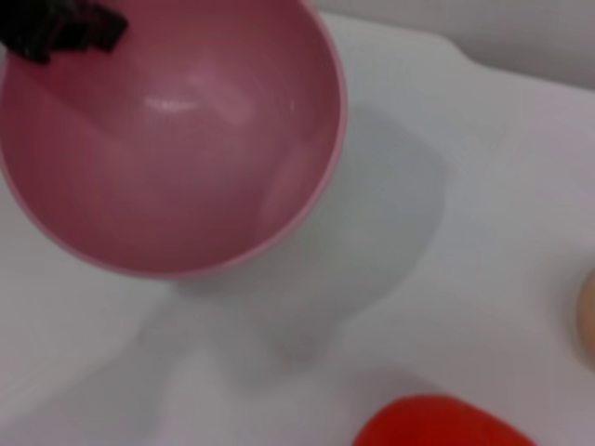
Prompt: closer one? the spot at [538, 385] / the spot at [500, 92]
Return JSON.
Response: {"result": "spot at [538, 385]"}

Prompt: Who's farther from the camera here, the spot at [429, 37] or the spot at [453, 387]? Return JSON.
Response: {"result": "spot at [429, 37]"}

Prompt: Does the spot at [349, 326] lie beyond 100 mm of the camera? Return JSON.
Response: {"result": true}

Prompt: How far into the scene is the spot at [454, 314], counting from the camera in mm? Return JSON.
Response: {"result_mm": 275}

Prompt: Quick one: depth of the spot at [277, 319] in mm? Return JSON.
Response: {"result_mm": 295}

